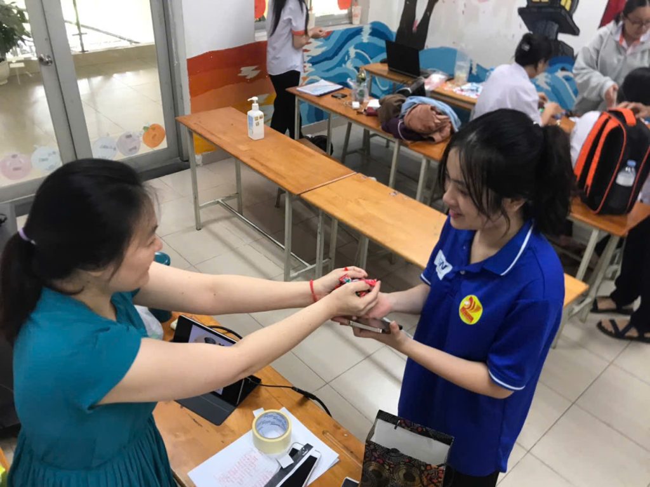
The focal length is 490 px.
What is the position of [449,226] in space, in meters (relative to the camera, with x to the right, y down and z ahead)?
(0.33, -0.05, 1.30)

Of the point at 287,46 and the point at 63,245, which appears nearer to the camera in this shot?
the point at 63,245

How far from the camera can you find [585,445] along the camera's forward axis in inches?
90.6

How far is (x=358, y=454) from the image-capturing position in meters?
1.38

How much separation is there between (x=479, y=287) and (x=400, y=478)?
479 millimetres

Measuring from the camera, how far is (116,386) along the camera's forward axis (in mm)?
857

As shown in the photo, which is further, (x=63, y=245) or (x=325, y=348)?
(x=325, y=348)

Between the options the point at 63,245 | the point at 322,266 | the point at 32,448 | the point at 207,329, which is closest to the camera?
the point at 63,245

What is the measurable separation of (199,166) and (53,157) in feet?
4.00

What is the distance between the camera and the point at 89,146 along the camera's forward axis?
395 cm

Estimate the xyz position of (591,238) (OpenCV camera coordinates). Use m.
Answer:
(1.43, -0.03, 2.63)

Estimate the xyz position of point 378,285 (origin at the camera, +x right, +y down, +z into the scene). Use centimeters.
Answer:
(16, 13, 147)

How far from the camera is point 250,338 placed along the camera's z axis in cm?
107

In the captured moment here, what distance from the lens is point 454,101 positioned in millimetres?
4234

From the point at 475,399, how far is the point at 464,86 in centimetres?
373

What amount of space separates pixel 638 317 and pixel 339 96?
105 inches

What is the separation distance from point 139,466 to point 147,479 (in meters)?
0.05

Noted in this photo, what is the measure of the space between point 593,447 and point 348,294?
172cm

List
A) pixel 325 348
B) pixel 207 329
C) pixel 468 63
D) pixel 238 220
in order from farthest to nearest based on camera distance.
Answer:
pixel 468 63 > pixel 238 220 > pixel 325 348 > pixel 207 329

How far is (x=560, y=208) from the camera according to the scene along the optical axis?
1041mm

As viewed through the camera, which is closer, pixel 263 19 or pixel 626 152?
pixel 626 152

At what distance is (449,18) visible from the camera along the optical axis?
510 cm

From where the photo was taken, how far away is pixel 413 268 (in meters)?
3.46
